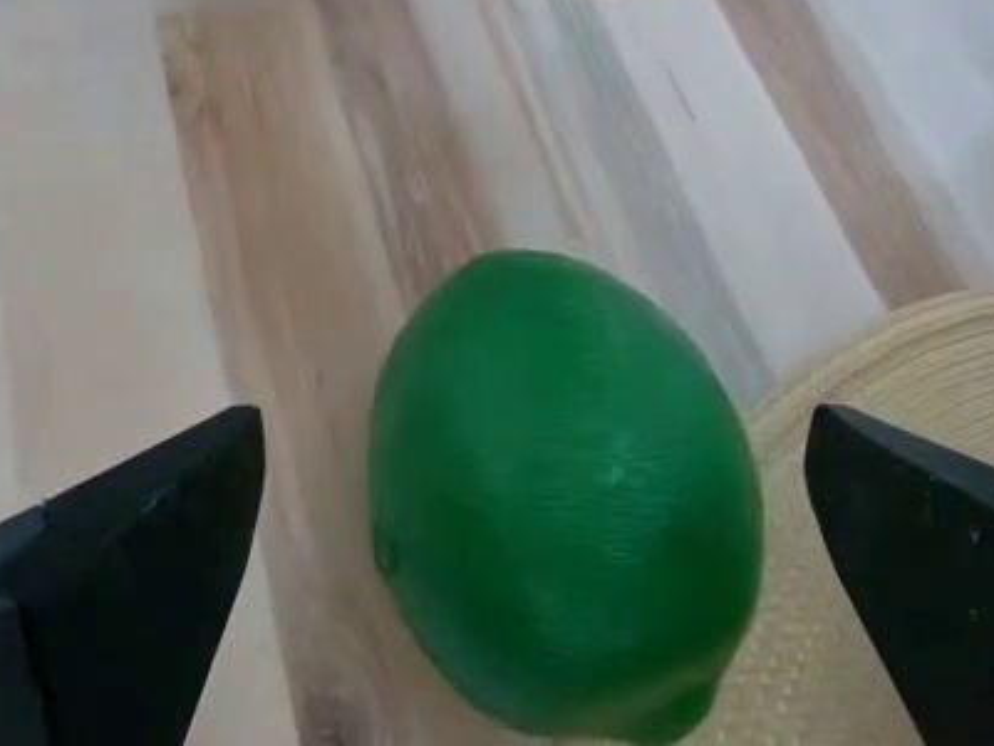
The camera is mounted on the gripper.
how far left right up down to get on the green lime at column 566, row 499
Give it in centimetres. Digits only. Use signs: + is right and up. 0.6, -1.5
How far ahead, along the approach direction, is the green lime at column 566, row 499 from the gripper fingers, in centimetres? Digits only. 0.9
